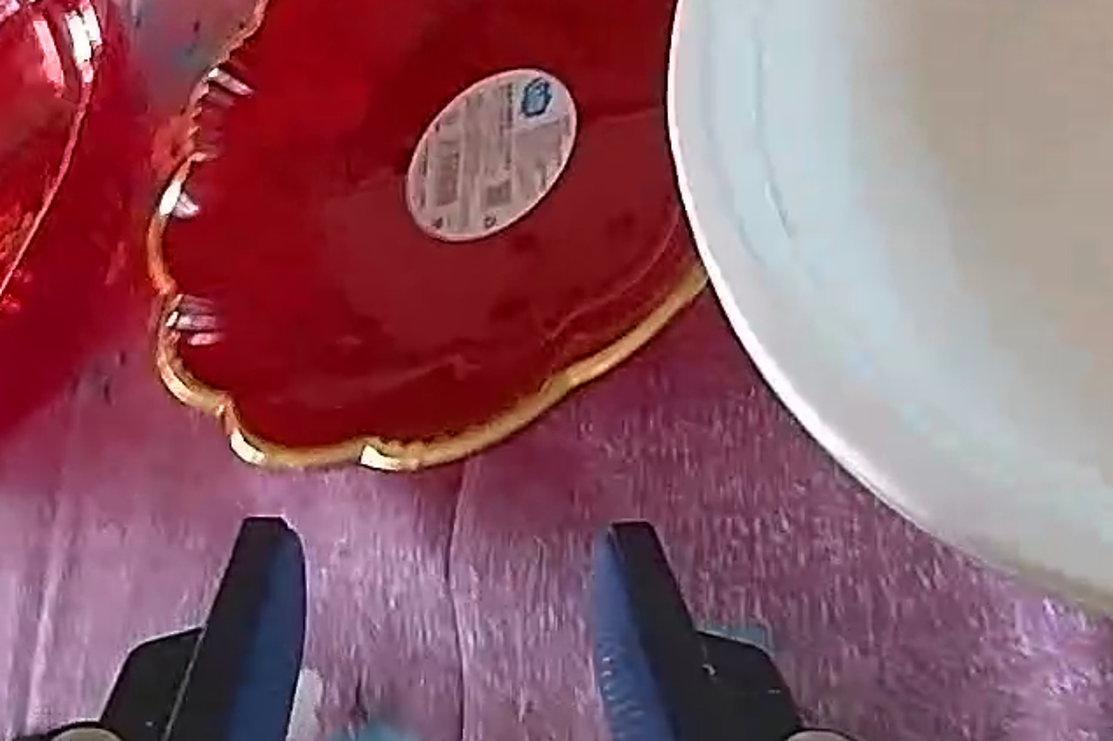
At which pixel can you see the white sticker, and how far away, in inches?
<439, 149>, 10 in

